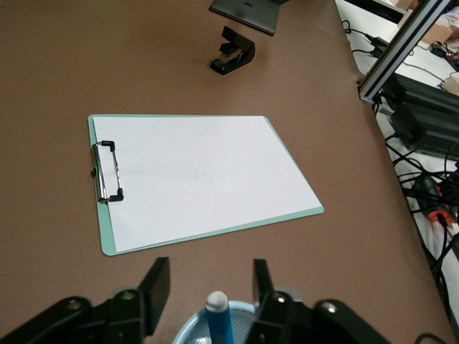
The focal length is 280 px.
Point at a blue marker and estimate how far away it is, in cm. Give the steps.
Location: (217, 306)
Endpoints: (207, 319), (229, 316)
Size in pixels = √((229 − 207)² + (319 − 316)²) = 22 px
Real size ≈ 1.3 cm
Depth = focal length × real size ÷ size in pixels = 280 × 1.3 ÷ 22 = 16.5 cm
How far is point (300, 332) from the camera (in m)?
0.104
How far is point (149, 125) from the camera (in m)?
0.423
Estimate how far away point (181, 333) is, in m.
0.174
